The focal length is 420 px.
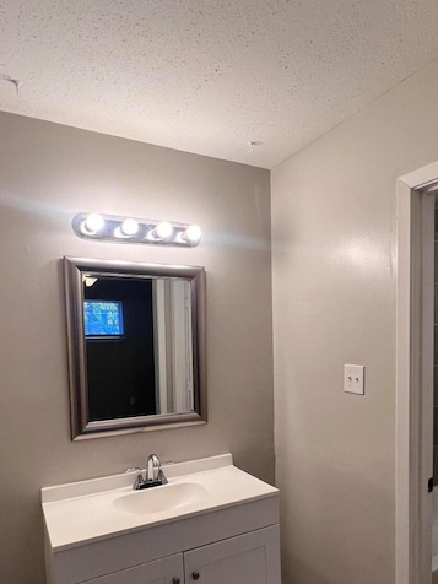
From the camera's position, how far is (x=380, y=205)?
5.38 feet

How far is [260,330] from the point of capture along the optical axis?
2.24 meters

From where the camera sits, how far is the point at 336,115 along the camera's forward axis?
1844 millimetres

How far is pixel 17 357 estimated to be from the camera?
5.70ft

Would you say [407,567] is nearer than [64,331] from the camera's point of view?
Yes

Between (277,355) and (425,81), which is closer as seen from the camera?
(425,81)

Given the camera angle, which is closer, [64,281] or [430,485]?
[430,485]

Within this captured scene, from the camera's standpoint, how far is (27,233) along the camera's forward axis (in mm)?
1829

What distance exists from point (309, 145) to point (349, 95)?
15.2 inches

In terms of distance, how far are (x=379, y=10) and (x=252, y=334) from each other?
54.8 inches

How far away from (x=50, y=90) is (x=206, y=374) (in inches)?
50.9

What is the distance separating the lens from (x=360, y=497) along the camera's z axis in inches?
62.5

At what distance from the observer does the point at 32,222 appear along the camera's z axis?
72.6 inches

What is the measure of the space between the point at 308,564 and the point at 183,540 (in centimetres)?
84

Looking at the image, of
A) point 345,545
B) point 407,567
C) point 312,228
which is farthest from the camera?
point 312,228

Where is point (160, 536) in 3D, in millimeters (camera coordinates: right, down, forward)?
(-217, 913, 1420)

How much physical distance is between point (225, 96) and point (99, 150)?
0.62 m

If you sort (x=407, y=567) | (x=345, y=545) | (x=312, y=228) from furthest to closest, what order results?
1. (x=312, y=228)
2. (x=345, y=545)
3. (x=407, y=567)

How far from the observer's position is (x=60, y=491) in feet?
5.56

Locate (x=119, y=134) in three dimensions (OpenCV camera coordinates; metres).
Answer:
(-0.42, -0.65, 2.03)

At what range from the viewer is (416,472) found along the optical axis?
4.47 feet

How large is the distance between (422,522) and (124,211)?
5.87 feet

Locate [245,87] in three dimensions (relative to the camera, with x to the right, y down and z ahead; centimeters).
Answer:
(11, -71, 166)
